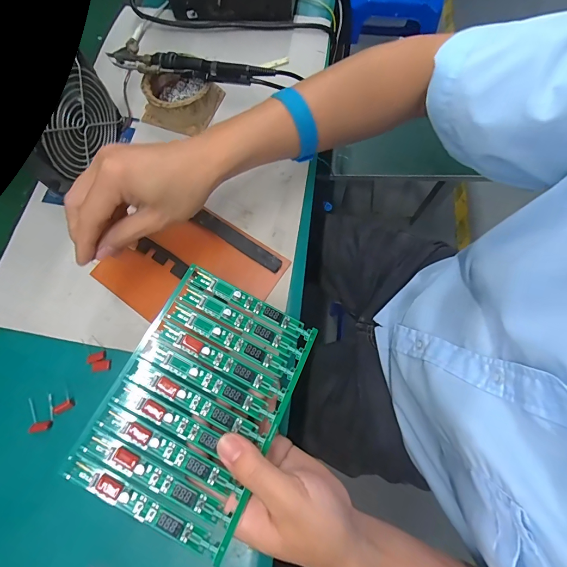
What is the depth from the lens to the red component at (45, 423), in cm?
31.3
